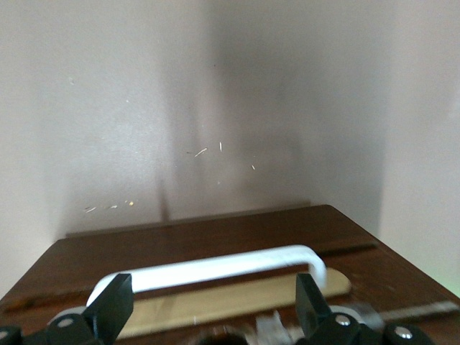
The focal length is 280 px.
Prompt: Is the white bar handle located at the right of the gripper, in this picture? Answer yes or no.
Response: No

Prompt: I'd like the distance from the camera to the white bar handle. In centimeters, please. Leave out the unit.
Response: 19.1

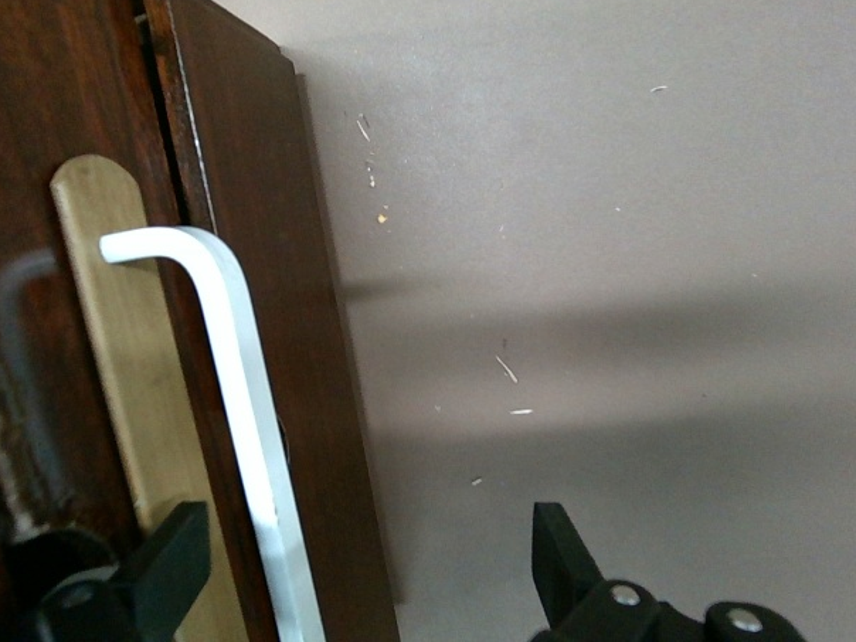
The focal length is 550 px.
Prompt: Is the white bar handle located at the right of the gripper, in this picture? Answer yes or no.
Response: No

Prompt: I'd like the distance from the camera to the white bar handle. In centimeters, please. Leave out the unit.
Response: 13.1

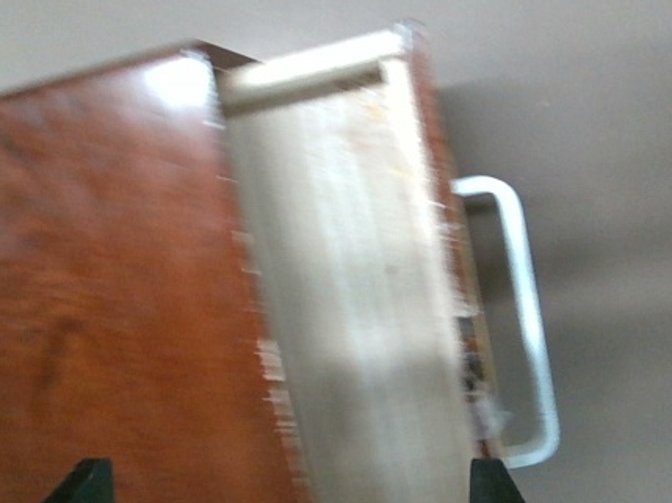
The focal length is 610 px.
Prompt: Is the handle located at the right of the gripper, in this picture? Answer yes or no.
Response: Yes

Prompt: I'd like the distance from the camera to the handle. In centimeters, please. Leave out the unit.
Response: 49.0

